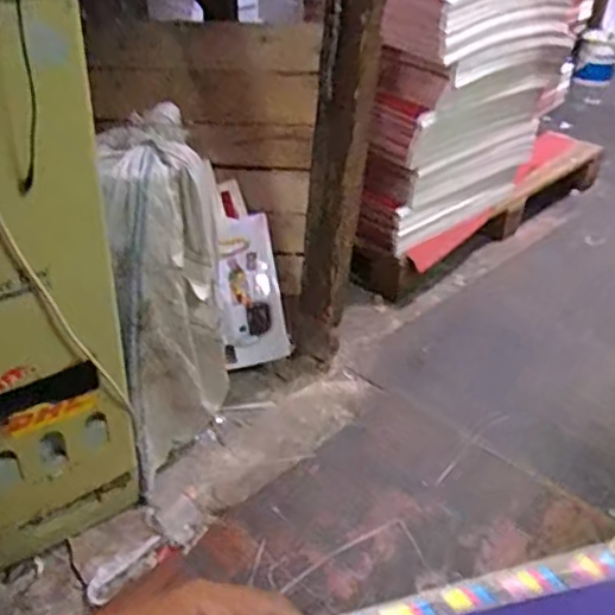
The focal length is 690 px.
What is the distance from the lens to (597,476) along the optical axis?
1313 millimetres

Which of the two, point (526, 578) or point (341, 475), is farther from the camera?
point (341, 475)

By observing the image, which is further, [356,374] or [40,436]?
[356,374]

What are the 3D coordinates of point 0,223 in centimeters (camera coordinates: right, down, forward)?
(-35.5, -9.5, 79.7)

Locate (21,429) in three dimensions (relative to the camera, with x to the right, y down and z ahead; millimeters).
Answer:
(-418, 178, 973)

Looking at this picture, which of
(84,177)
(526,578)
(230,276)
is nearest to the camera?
(526,578)

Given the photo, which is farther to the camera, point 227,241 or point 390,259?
point 390,259

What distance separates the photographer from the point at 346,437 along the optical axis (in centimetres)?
133.3

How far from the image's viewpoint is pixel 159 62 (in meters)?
1.445

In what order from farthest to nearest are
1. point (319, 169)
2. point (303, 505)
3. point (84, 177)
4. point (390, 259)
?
point (390, 259) > point (319, 169) > point (303, 505) > point (84, 177)

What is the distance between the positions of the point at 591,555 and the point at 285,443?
99.0 centimetres

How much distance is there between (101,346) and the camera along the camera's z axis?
3.346 feet

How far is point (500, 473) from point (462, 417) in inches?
6.30

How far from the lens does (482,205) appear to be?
1.964m

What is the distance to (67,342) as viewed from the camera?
933 mm

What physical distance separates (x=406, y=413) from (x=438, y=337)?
1.043 ft

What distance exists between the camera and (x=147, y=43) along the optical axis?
142.1cm

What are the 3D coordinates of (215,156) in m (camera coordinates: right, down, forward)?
(-0.209, -0.332, 1.601)

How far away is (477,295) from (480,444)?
24.11 inches

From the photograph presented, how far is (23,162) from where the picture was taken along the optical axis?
78.2 centimetres

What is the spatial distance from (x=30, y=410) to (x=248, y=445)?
465 mm

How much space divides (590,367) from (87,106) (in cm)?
124.8

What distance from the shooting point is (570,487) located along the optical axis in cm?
128.7
